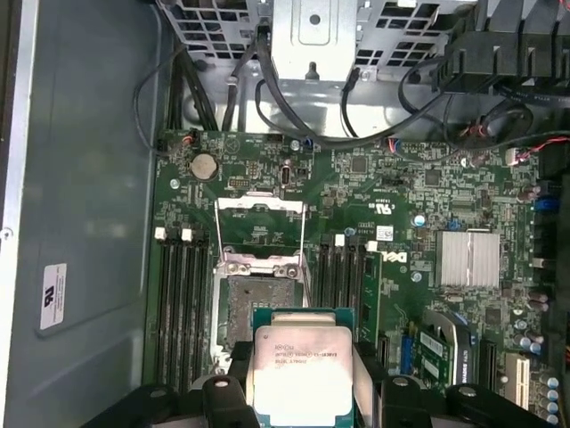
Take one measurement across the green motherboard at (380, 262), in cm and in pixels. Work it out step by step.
True span ≈ 29.8 cm
Edges: (151, 260), (529, 264)
Apparent span = √((529 − 151)² + (264 − 260)²) = 378 px
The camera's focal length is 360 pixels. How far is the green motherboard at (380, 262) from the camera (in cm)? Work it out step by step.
Distance from the camera = focal length × true span / apparent span = 360 × 29.8 / 378 = 28.4 cm
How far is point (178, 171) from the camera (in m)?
0.28
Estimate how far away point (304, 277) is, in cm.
27.0
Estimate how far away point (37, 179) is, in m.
0.15
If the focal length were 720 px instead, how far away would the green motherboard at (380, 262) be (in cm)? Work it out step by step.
Distance from the camera = focal length × true span / apparent span = 720 × 29.8 / 378 = 56.8 cm
